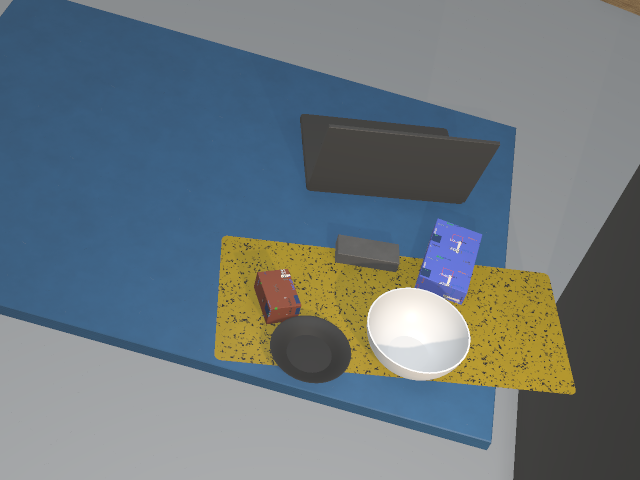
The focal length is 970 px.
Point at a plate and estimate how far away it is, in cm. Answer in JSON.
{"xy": [310, 349], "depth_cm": 174.6}
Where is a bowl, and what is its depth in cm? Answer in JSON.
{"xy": [417, 333], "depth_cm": 181.6}
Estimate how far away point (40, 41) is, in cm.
217.4
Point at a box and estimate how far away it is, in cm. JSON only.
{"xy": [277, 295], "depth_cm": 176.1}
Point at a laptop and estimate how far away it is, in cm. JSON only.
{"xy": [391, 159], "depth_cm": 193.5}
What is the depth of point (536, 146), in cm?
364.3
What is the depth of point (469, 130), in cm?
226.4
